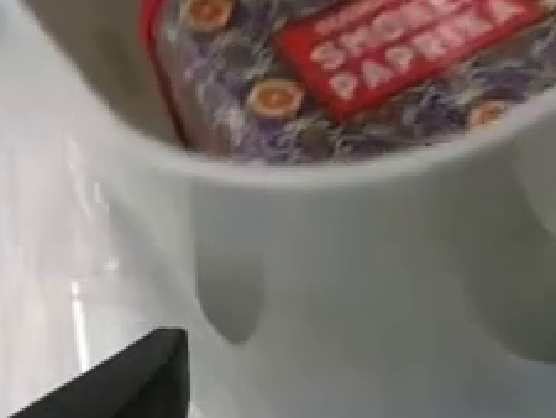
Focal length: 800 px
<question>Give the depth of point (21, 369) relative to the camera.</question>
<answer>roughly 0.150 m</answer>
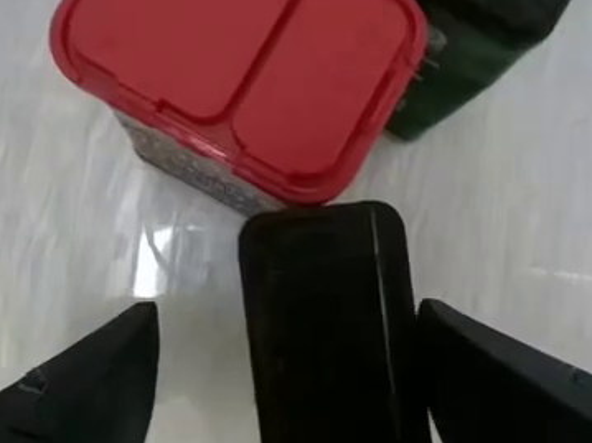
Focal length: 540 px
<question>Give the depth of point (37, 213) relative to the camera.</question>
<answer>roughly 0.177 m</answer>
